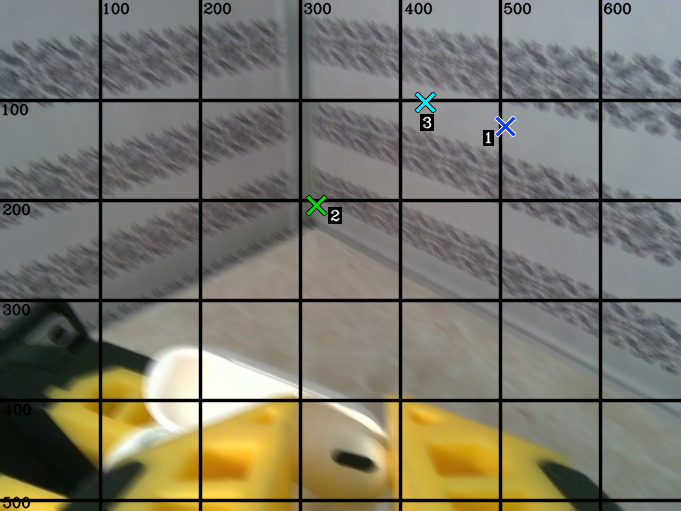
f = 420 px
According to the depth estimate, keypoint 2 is 893 millimeters from the camera.
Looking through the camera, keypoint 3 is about 606 millimeters away.
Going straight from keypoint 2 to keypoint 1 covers 448 millimeters.
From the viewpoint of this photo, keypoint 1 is 535 millimeters away.
